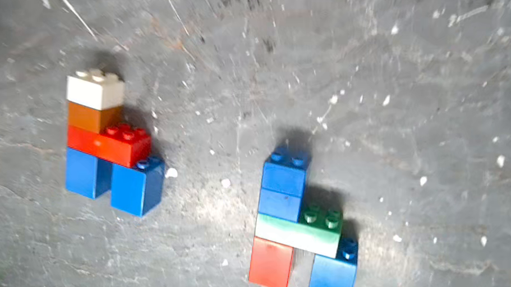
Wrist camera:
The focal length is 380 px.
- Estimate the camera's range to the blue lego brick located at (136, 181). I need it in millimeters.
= 314
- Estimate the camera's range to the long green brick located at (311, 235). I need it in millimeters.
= 280
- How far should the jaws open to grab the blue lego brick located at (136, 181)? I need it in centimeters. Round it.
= 4
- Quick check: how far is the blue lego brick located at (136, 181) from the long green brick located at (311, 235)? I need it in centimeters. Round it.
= 15
